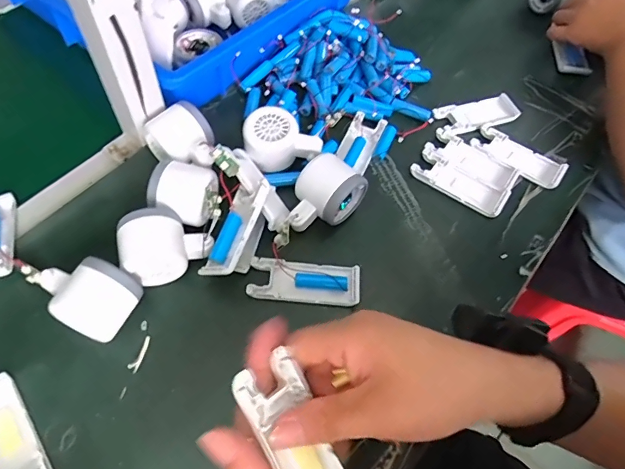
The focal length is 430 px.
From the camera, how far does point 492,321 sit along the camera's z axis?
0.314 meters

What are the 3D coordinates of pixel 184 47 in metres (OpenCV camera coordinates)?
(-0.150, -0.220, 0.505)

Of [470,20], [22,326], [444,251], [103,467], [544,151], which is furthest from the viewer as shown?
[470,20]

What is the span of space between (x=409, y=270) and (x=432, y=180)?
0.115 meters

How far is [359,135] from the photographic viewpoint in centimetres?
51.6

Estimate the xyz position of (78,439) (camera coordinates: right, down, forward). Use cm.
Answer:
(-18.8, 16.4, 34.1)

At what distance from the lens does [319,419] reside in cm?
23.6

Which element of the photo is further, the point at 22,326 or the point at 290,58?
the point at 290,58

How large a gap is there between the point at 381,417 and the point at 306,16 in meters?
0.525

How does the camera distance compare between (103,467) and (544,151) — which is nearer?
(103,467)

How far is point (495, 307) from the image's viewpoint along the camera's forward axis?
1.378ft

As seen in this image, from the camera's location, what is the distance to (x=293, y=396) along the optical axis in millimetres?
251

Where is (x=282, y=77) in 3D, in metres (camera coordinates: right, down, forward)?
(-0.038, -0.198, 0.546)

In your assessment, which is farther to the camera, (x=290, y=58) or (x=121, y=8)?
(x=290, y=58)

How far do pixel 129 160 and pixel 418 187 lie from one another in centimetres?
32.1

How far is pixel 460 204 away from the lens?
0.484 metres

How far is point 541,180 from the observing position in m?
0.502

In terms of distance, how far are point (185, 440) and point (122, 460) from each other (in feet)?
0.162

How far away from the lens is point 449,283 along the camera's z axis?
433mm

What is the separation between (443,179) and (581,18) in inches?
11.68

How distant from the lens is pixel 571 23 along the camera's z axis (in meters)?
0.575

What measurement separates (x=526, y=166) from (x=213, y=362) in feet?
1.339

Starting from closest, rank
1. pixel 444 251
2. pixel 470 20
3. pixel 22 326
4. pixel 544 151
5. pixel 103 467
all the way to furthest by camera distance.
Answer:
1. pixel 103 467
2. pixel 22 326
3. pixel 444 251
4. pixel 544 151
5. pixel 470 20
